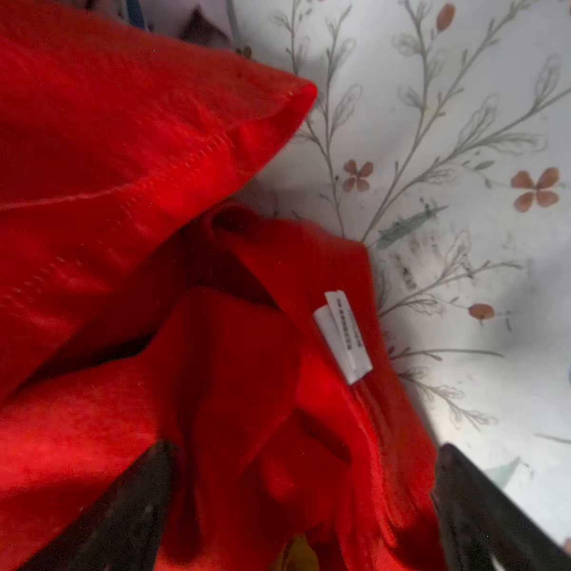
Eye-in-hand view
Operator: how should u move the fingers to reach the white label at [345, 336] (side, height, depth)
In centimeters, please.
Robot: right 2cm; up 2cm; forward 3cm
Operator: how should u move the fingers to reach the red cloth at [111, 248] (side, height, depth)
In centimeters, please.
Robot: left 6cm; up 5cm; forward 3cm
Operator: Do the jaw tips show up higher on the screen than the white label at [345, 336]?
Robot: no
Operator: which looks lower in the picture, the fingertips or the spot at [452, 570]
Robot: the spot at [452, 570]
